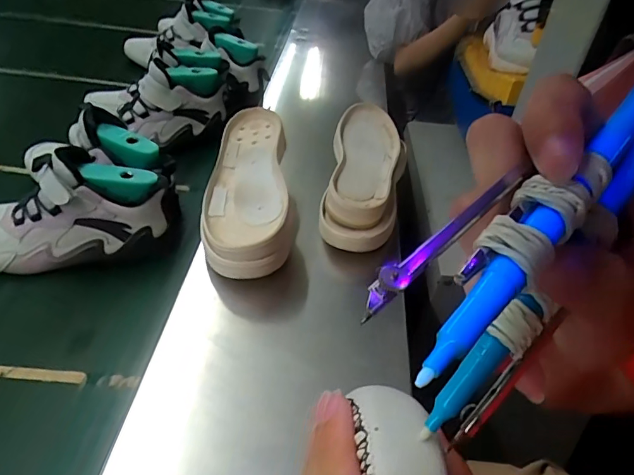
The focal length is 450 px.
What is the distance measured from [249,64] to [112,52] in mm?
472

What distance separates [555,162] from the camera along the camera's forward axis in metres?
0.118

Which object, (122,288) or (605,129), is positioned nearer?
(605,129)

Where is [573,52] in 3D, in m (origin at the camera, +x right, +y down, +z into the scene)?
(0.275, -0.199, 0.461)

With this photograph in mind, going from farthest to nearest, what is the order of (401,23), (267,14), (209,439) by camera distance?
(267,14) → (401,23) → (209,439)

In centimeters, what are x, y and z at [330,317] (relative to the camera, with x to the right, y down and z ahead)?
(1.4, 8.1, 45.1)

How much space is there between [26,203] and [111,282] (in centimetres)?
12.1

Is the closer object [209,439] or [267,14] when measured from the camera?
[209,439]

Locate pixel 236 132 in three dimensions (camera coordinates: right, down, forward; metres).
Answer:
(-0.106, -0.138, 0.600)

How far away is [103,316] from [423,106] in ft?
3.008

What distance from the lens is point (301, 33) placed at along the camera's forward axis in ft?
3.532

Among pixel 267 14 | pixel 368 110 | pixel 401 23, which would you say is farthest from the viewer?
pixel 267 14

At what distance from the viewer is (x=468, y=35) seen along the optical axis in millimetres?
852

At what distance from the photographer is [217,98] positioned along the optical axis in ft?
2.287

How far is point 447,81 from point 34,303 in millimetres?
932

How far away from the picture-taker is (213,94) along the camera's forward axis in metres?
0.688

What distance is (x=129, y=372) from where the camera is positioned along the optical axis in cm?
42.8

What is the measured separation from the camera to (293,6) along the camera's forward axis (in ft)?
4.513

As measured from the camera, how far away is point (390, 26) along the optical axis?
86.1cm

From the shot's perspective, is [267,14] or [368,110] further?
[267,14]

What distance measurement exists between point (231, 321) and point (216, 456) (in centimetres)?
12.5

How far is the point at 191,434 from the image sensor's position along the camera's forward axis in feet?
1.179

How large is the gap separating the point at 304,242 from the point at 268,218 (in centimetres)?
9.0
